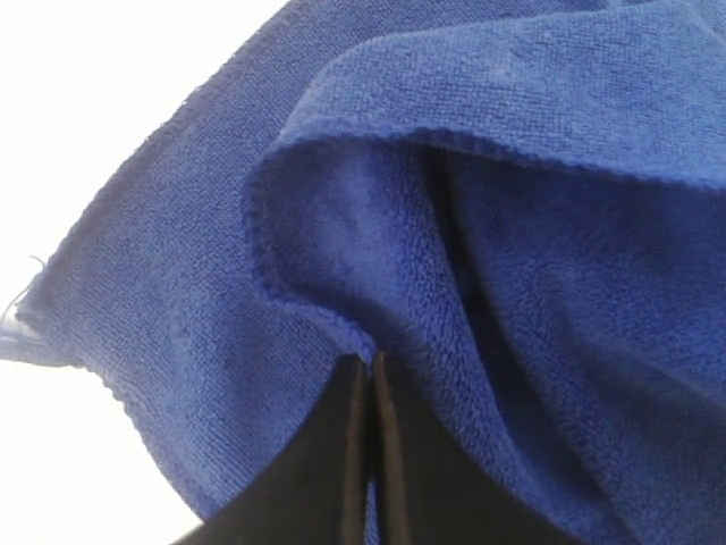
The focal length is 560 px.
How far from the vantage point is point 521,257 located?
13.4 cm

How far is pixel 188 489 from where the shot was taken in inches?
5.51

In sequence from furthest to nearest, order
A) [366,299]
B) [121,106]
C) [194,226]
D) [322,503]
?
[121,106]
[194,226]
[366,299]
[322,503]

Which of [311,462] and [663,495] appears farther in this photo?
[663,495]

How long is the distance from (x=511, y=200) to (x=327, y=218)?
1.78 inches

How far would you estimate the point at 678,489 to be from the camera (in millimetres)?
129

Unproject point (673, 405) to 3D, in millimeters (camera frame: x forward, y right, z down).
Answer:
(129, 71, 36)

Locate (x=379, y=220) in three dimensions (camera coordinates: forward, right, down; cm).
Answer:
(12.4, 0.4, -0.6)

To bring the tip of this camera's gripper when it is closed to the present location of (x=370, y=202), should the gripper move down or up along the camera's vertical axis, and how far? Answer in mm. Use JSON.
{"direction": "up", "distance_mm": 42}

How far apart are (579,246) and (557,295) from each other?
0.01 metres

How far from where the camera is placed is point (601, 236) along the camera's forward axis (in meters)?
0.14

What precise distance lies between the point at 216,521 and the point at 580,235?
105 millimetres

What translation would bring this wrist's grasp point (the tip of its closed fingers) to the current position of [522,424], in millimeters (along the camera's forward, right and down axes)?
(14, 37, 10)

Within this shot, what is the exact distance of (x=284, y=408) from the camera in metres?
0.14

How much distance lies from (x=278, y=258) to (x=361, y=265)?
2.2 centimetres

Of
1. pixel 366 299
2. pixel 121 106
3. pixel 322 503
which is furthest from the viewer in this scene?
pixel 121 106

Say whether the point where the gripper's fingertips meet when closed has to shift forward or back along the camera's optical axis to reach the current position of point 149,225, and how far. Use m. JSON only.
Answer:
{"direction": "forward", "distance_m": 0.032}

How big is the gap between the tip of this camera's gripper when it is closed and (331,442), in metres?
0.04

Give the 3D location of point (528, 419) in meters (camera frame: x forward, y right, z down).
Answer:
(0.134, 0.040, 0.041)

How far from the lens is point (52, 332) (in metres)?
0.15

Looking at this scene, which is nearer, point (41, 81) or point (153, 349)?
point (153, 349)

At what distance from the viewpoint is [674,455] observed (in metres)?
0.13

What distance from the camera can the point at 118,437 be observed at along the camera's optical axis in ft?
0.54

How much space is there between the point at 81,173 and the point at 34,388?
65mm

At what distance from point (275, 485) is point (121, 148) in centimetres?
13.4

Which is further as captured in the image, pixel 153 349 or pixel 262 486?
pixel 153 349

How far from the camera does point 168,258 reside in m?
0.15
